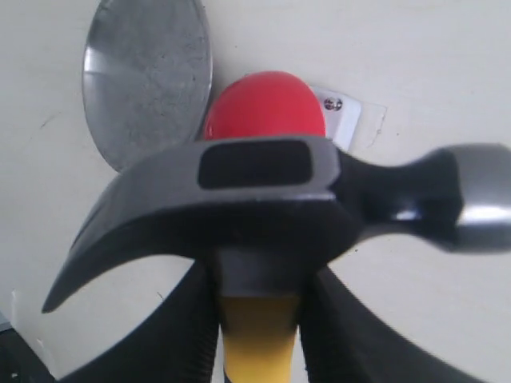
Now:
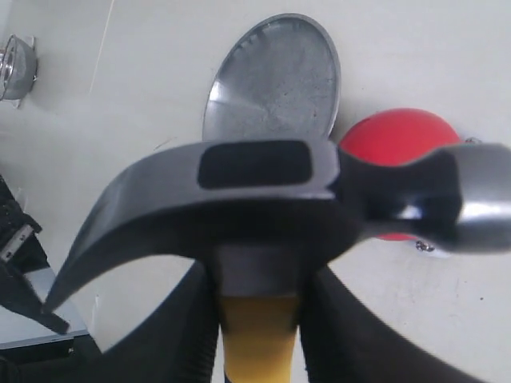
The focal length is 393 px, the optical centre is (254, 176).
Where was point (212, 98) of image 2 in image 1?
[87, 68]
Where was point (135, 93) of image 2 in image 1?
[10, 64]
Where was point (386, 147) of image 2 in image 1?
[247, 118]
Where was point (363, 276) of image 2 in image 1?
hidden
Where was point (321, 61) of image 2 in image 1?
[191, 17]
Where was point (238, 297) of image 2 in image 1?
on the gripper
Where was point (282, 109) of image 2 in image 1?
[162, 73]
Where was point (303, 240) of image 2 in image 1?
on the gripper
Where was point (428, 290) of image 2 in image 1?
hidden
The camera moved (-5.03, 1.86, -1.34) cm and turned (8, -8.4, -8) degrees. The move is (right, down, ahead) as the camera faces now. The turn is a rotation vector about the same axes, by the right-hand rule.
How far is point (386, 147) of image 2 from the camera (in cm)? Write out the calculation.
Match in image 1: (247, 118)
Lens distortion: small
Without the rotation = (247, 118) rotated by (-8, 8.4, 8) degrees = (309, 177)
Parallax in x = 309 − 386 = -77 px
Pixels from centre = 309 − 254 = 55 px
Depth = (focal length × move right − pixels from centre × move ahead) / parallax = (393 × (-5.03) − 55 × (-1.34)) / (-77) = (-1976.79 − (-73.7)) / (-77) = -1903.09 / (-77) = 24.7 cm
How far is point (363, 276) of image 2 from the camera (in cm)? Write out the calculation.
Match in image 1: hidden, so can't triangulate
Depth ≈ 31.9 cm
